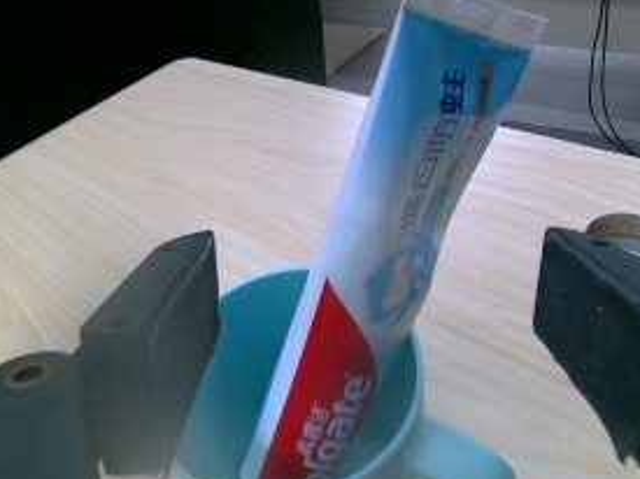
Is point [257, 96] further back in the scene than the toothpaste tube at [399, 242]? yes
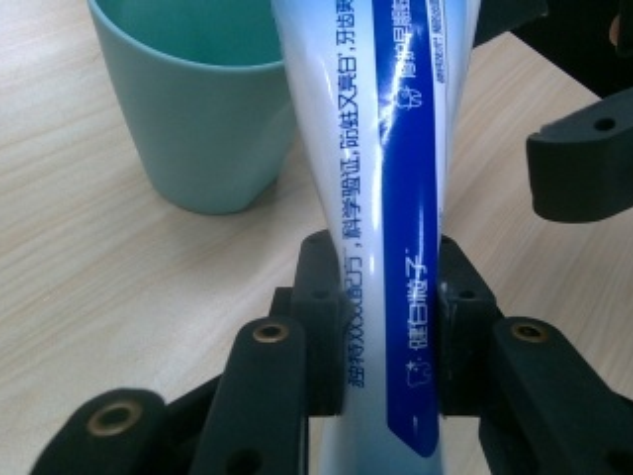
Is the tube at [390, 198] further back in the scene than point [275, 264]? no
